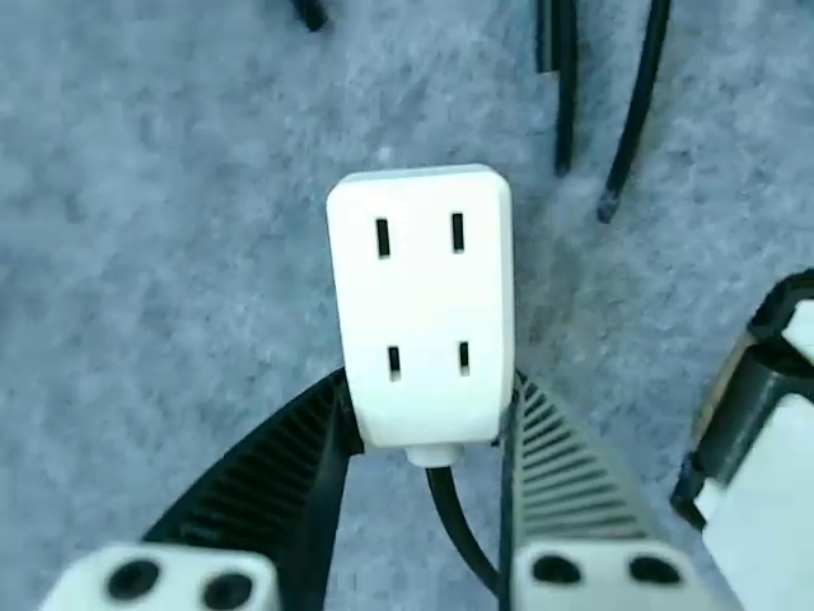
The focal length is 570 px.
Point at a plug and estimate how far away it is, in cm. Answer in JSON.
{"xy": [420, 236], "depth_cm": 10.3}
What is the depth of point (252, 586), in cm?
7.3
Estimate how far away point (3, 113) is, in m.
0.110
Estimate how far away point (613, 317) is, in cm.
13.7
